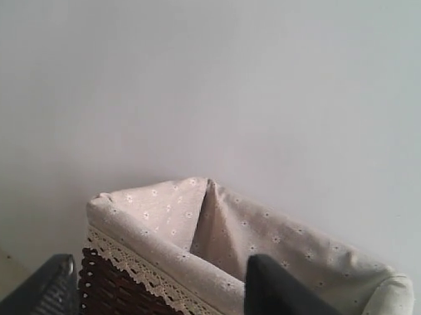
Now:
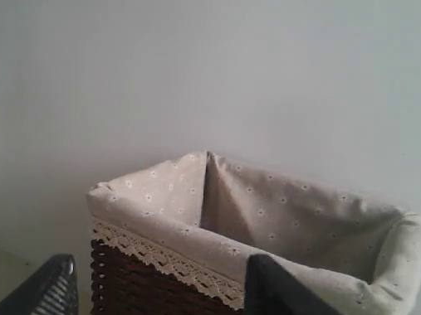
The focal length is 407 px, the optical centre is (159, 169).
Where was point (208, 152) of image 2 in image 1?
[209, 180]
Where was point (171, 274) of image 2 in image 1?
[160, 297]
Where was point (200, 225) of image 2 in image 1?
[190, 251]
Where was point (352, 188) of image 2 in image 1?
[345, 240]
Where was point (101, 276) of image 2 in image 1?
[87, 285]
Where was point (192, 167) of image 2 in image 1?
[191, 192]
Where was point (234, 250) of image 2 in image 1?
[228, 285]
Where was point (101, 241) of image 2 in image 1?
[94, 251]
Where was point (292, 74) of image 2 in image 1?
[305, 119]
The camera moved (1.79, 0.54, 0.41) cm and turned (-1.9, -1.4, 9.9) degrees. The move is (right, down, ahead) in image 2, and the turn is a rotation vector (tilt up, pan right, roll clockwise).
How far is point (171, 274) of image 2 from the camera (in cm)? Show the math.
Same point in image 1: (160, 297)
Lens distortion: small
Without the rotation = (160, 297) rotated by (1.9, 1.4, -9.9) degrees = (190, 280)
Shift in x = 190 - 171 = 19 px
Pixels from centre = 190 - 159 = 31 px
Depth = (focal length × move right - pixels from centre × move ahead) / shift = (407 × 1.79 - 31 × 0.41) / 19 = (728.53 - 12.71) / 19 = 715.82 / 19 = 37.7 cm
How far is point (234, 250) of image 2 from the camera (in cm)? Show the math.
Same point in image 1: (228, 285)
Lens distortion: small
Without the rotation = (228, 285) rotated by (1.9, 1.4, -9.9) degrees = (255, 257)
Shift in x = 255 - 234 = 21 px
Pixels from centre = 255 - 159 = 96 px
Depth = (focal length × move right - pixels from centre × move ahead) / shift = (407 × 1.79 - 96 × 0.41) / 21 = (728.53 - 39.36) / 21 = 689.17 / 21 = 32.8 cm
